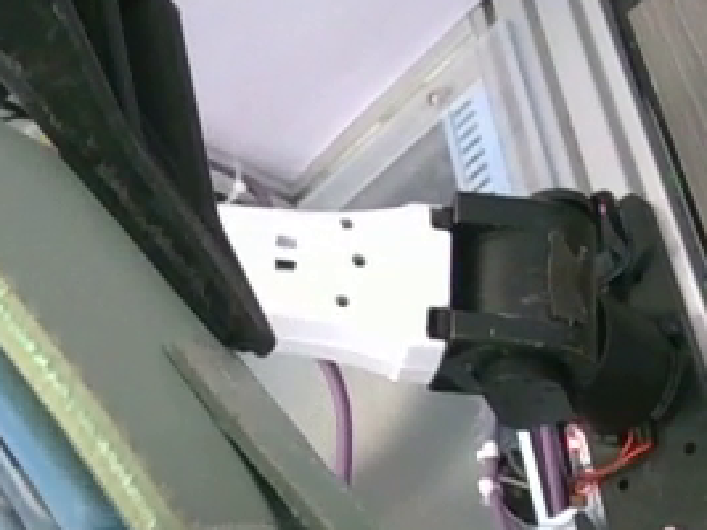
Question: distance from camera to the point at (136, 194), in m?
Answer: 0.18

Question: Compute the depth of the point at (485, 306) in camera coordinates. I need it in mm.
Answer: 459

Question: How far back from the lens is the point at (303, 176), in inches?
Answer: 35

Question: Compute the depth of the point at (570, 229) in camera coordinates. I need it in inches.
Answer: 19

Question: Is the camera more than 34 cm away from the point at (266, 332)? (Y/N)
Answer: N

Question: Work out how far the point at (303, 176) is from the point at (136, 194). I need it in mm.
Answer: 709

